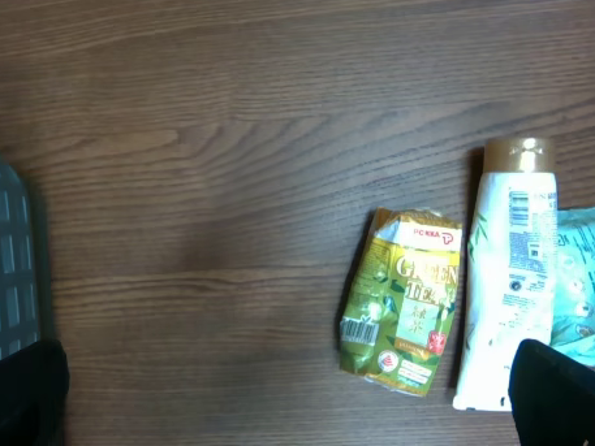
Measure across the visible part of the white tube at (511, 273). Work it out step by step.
Real span ≈ 20.4 cm
Edges: (498, 410), (524, 139)
Apparent span = √((524 - 498)² + (410 - 139)²) = 272 px
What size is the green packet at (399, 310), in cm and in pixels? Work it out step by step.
Real span ≈ 13.0 cm
Edges: (377, 382), (430, 210)
Apparent span = √((430 - 377)² + (382 - 210)²) = 180 px
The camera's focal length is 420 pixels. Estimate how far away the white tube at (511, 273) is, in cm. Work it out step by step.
Distance = focal length × real span / apparent span = 420 × 20.4 / 272 = 31.5 cm
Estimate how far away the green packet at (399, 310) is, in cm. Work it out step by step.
Distance = focal length × real span / apparent span = 420 × 13.0 / 180 = 30.3 cm
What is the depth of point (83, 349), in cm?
36.0
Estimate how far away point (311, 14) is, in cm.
36.5
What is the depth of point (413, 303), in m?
0.306
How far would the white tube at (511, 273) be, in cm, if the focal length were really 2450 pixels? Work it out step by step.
Distance = focal length × real span / apparent span = 2450 × 20.4 / 272 = 183.8 cm
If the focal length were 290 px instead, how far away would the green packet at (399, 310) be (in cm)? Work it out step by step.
Distance = focal length × real span / apparent span = 290 × 13.0 / 180 = 20.9 cm
